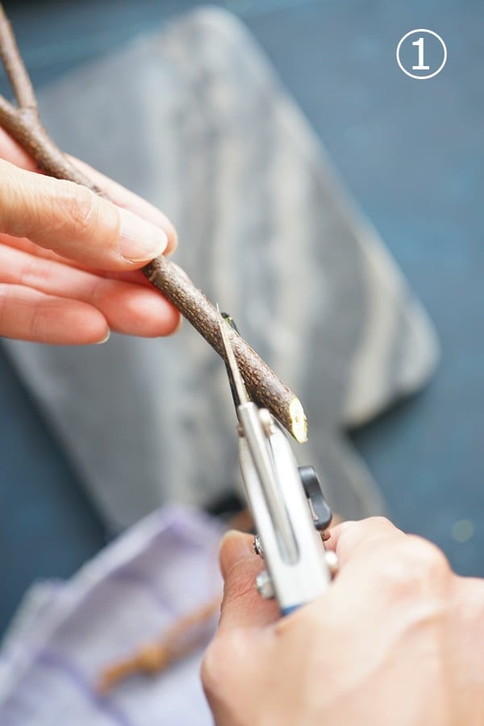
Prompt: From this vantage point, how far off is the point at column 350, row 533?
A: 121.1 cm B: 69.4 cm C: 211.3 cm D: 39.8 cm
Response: D

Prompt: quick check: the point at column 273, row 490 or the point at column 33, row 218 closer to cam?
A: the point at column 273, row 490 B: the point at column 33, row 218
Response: A

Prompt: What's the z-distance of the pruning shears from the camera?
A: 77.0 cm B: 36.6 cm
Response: B

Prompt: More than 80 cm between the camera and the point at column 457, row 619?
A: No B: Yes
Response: A

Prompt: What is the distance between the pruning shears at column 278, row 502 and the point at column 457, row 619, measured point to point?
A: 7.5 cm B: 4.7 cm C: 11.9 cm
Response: A

